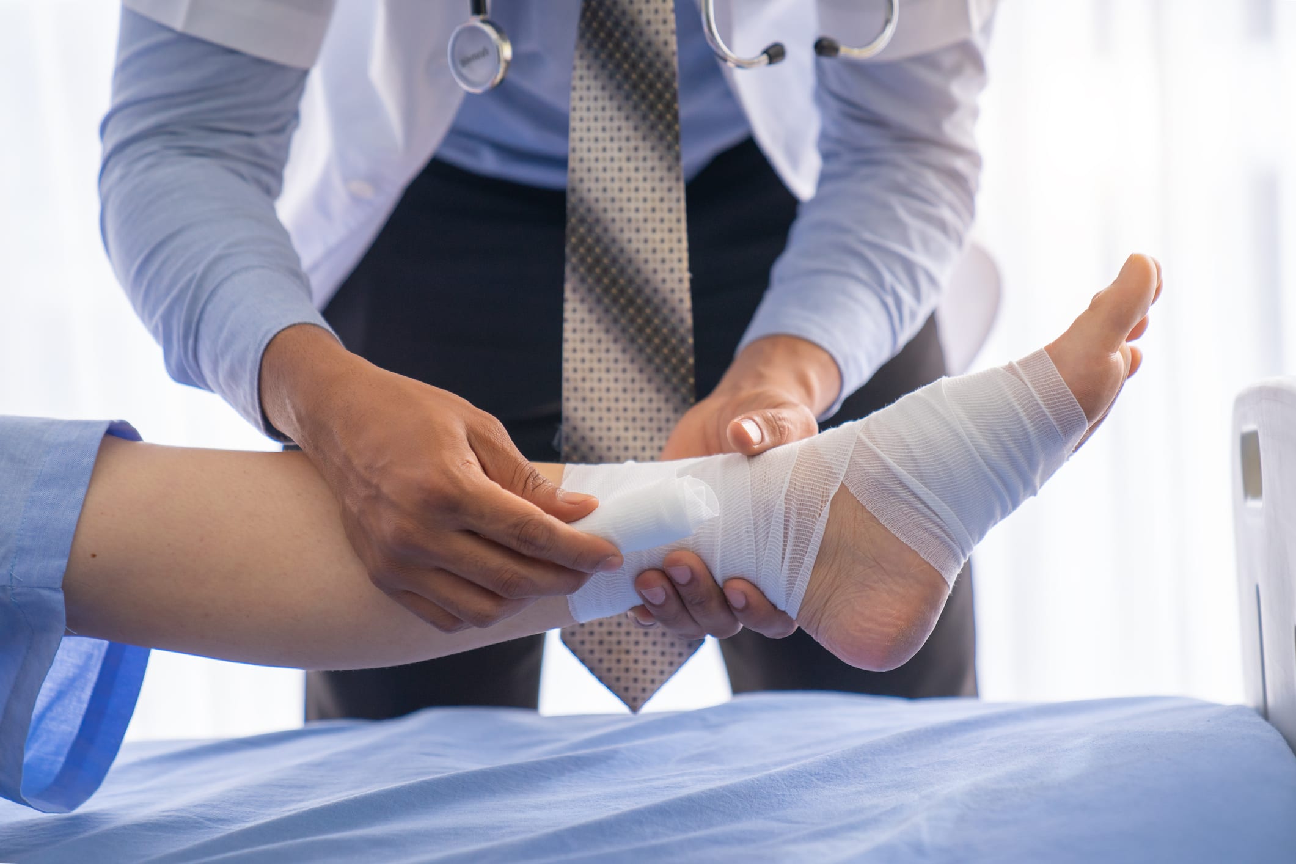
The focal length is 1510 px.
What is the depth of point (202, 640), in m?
0.653
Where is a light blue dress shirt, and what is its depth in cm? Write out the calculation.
Position in the image: (515, 130)
Opposite edges: (100, 188), (975, 188)
Apparent size = 975 − 100 = 875 px
Physical size ≈ 47.3 cm
Depth = focal length × physical size / apparent size = 1510 × 47.3 / 875 = 81.6 cm
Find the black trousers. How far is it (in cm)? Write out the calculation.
Position in the image: (508, 364)
Opposite edges: (399, 209), (923, 696)
Apparent size = √((923 − 399)² + (696 − 209)²) = 715 px
Physical size ≈ 42.5 cm
Depth = focal length × physical size / apparent size = 1510 × 42.5 / 715 = 89.8 cm
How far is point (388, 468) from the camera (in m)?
0.621
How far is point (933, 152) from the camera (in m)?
0.871
